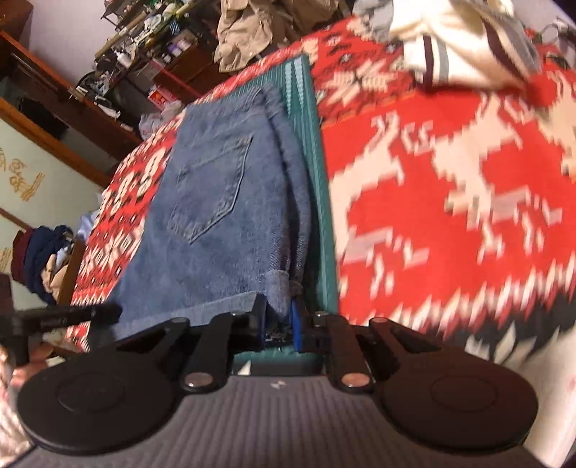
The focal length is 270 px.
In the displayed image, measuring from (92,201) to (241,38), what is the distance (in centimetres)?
159.3

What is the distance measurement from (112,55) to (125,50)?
0.19 meters

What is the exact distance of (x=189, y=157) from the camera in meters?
0.33

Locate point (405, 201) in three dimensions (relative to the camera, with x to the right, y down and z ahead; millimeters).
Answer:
(92, -25, 176)

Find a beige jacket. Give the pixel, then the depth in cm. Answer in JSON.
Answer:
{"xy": [248, 25], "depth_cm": 78.9}

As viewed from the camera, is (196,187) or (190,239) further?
(196,187)

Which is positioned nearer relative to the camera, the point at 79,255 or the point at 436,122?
the point at 436,122

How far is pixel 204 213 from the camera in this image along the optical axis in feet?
0.85

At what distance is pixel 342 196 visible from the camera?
0.21 meters

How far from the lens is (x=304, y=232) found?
0.649ft

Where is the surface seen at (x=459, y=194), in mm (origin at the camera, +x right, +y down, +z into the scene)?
(126, -30, 152)

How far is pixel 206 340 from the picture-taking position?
2.88 inches

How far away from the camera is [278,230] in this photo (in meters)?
0.19

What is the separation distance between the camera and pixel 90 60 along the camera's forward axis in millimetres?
1592

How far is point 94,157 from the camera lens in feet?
8.66

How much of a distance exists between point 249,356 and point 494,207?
0.667 feet

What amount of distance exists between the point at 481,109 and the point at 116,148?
10.128ft

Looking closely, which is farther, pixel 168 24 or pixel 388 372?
pixel 168 24
